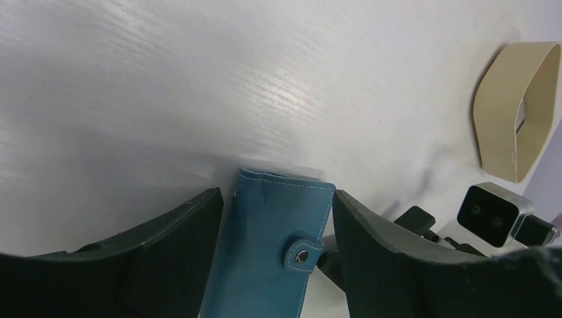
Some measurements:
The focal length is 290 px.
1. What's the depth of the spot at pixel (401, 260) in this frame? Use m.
about 0.06 meters
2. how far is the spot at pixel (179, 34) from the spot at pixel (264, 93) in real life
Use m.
about 0.05 meters
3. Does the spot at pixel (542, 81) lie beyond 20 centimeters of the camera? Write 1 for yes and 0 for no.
1
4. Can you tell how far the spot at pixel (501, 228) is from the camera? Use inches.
about 9 inches
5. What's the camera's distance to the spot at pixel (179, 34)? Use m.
about 0.12 meters
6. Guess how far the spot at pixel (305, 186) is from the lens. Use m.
about 0.17 meters
